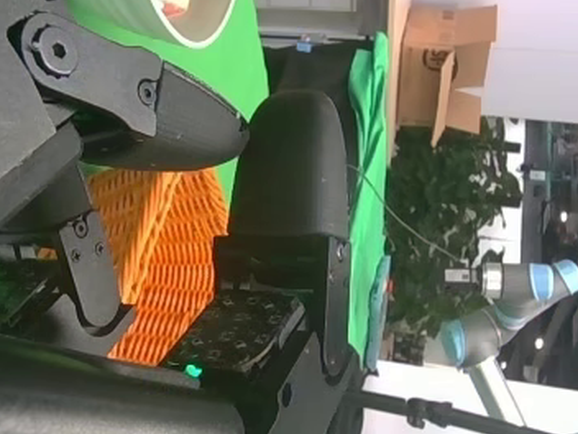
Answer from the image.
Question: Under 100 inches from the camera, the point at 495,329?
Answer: yes

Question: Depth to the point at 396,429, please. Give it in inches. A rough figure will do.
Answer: Around 64 inches.

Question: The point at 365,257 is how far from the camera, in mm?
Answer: The camera is 1481 millimetres from the point at 365,257.

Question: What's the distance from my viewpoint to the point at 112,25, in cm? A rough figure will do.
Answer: It's about 47 centimetres away.

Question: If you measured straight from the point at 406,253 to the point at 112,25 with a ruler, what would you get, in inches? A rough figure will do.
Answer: They're about 148 inches apart.

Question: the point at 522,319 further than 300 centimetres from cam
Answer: no

